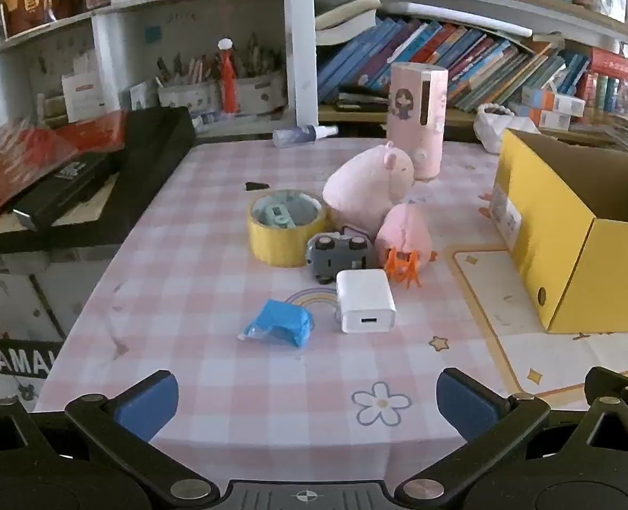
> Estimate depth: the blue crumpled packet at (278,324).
0.300 m
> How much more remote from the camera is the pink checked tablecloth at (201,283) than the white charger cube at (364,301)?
0.062 m
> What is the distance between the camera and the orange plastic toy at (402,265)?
0.349 m
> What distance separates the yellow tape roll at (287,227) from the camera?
0.400 m
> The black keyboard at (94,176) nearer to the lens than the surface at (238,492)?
no
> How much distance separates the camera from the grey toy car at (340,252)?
0.359 m
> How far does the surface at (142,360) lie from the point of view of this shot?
0.295 m
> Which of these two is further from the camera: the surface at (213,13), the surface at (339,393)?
the surface at (213,13)
